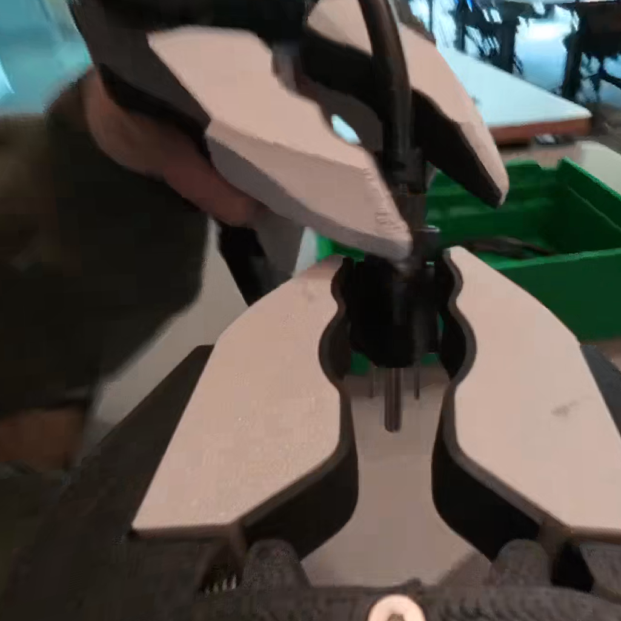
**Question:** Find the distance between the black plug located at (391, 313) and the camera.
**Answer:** 120 mm

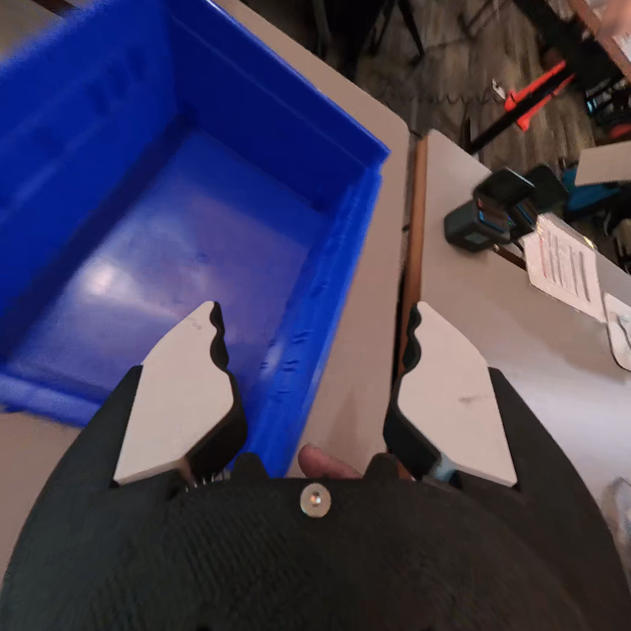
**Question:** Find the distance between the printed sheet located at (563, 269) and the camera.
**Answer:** 541 mm

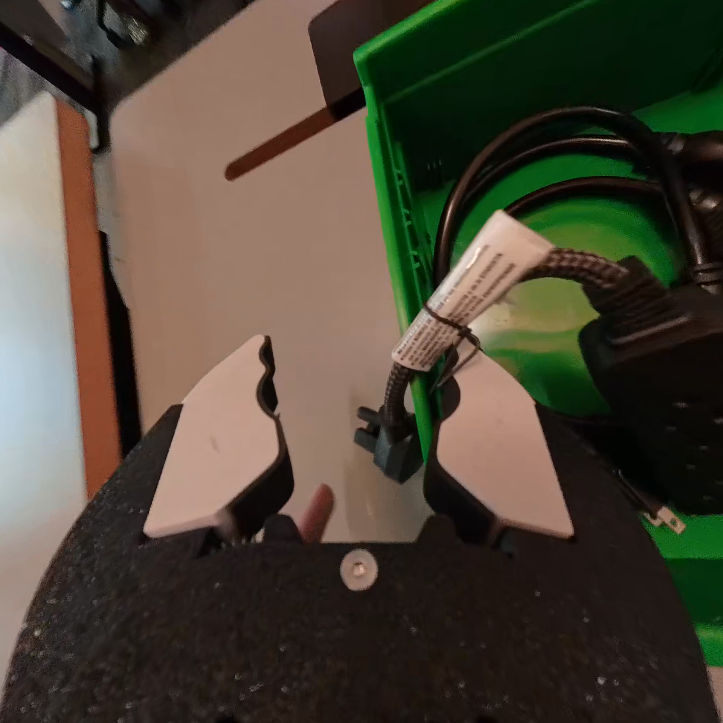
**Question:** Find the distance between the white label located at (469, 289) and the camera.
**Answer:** 91 mm

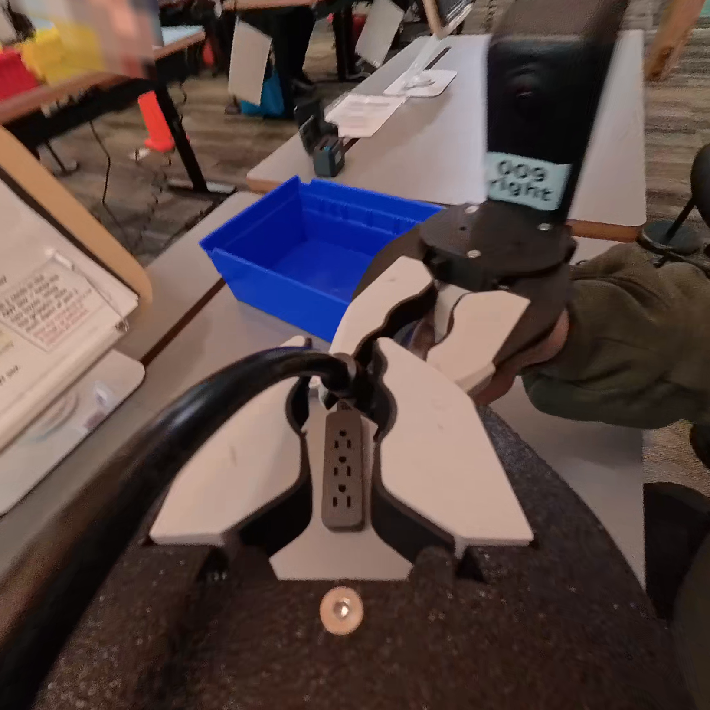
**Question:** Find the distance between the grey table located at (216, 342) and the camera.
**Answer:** 494 mm

